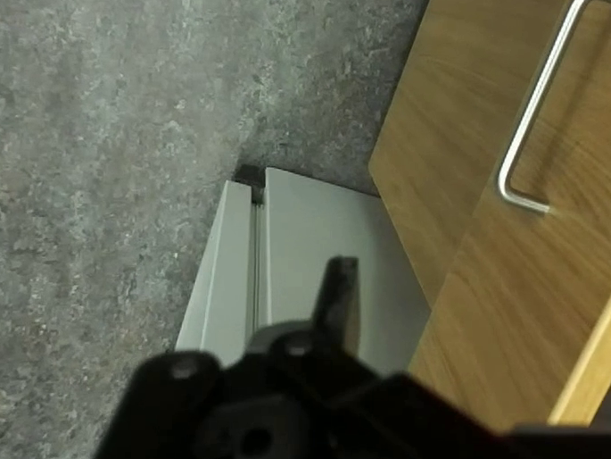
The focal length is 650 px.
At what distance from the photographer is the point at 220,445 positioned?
116 millimetres

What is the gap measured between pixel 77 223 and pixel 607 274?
3.241ft

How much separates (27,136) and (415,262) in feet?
2.24

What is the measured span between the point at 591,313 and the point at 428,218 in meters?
0.40

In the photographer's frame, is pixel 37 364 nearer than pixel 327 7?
No

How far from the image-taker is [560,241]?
29.3 centimetres

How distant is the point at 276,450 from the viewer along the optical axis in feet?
0.40

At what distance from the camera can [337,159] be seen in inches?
42.58

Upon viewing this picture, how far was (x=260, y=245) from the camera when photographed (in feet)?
2.70

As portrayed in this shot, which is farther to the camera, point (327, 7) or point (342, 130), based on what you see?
point (342, 130)

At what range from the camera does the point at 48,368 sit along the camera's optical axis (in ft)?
3.97

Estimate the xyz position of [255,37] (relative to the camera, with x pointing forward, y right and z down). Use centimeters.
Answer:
(100.8, -7.5, -29.2)

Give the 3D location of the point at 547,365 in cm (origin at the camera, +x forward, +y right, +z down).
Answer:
(28.2, 10.7, 6.1)

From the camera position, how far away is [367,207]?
100.8cm

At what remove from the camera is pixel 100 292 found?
116.1 centimetres

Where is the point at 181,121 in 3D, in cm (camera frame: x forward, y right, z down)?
(105.4, -19.0, -17.0)

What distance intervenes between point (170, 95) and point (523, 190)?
0.79m

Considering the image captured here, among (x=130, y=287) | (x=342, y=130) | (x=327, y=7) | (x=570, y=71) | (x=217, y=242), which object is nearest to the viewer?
(x=570, y=71)

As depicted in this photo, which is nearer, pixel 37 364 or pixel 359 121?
pixel 359 121

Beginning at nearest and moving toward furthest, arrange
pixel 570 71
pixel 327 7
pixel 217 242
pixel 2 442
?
pixel 570 71 → pixel 217 242 → pixel 327 7 → pixel 2 442

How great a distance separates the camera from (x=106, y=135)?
1.06m

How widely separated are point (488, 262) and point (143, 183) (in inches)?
32.34

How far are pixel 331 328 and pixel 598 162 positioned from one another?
20.1 centimetres
